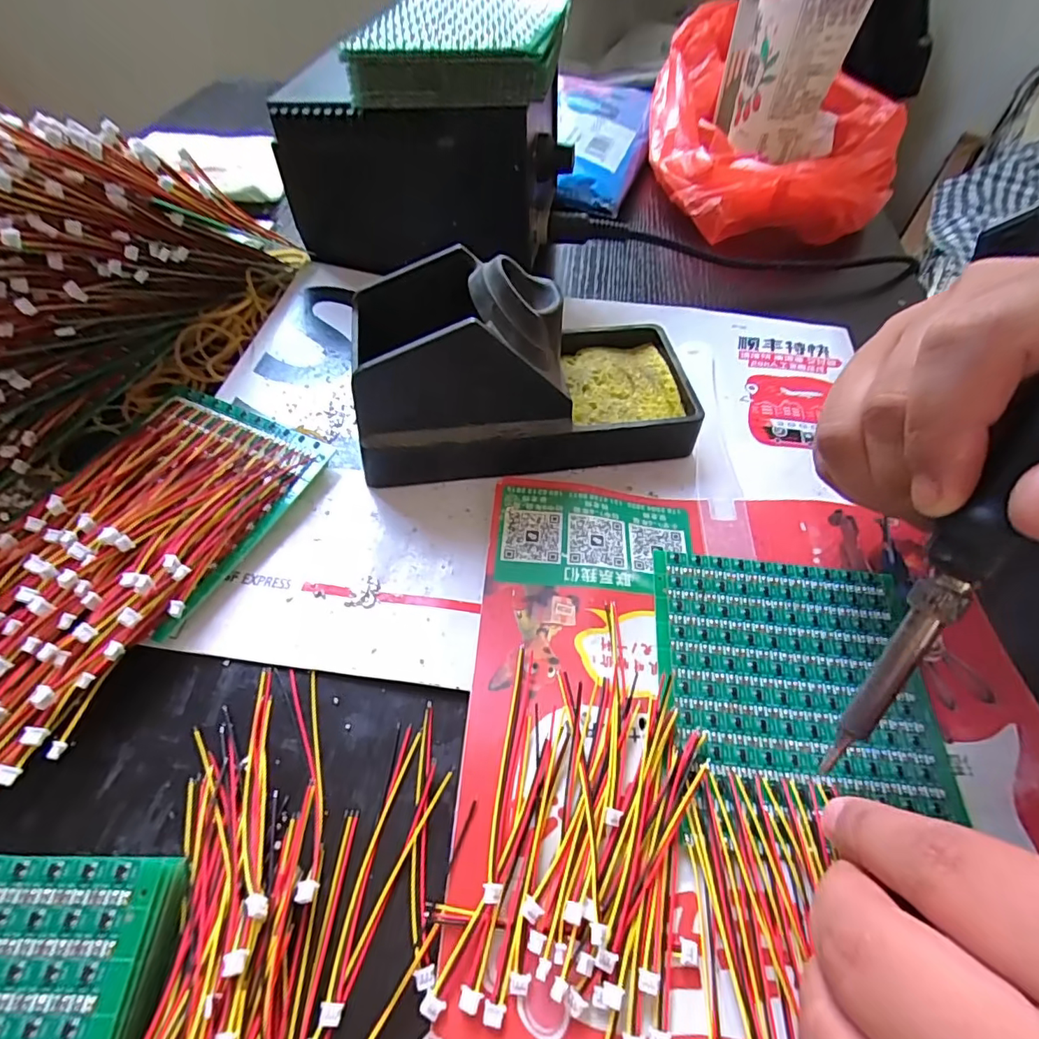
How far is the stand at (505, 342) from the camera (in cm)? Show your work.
Edges: (351, 386), (693, 388)
Real size ≈ 14.8 cm
Size in pixels = √((693 − 351)² + (388 − 386)²) = 342 px
Focal length ≈ 530 px
Depth = focal length × real size / size in pixels = 530 × 14.8 / 342 = 22.9 cm
